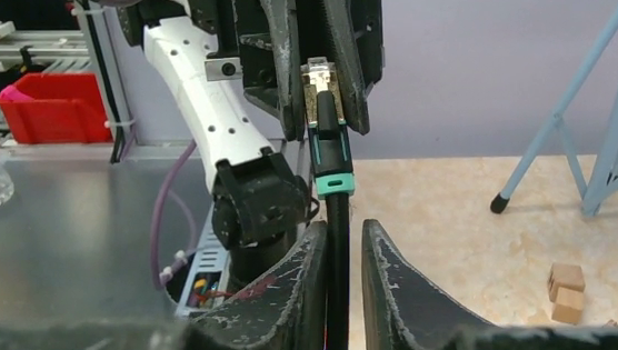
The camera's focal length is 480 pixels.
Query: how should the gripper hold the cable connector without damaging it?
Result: Grip the connector body gently and avoid squeezing the clear tip or bending the cable sharply.
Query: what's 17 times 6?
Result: 17 times 6 is 102.
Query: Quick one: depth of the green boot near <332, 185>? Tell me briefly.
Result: Roughly 13.5 cm from the viewpoint.
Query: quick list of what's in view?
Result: robot arm, gripper fingers, cable with connector, red bin, small blocks, light blue stand legs
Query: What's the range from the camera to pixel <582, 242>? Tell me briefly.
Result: I'd estimate 56.3 cm.
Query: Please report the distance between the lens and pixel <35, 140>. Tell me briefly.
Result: Depth: 83.3 cm.
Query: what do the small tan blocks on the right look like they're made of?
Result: wood
